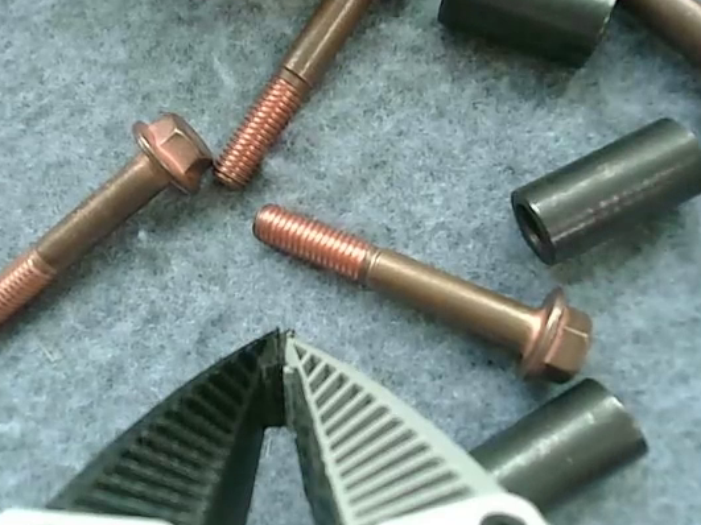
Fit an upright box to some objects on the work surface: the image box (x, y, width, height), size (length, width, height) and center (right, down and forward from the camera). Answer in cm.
- copper flange bolt: [253, 206, 338, 177], [7.4, 1.7, 1.6], [1.2, 0.5, 13.2] cm

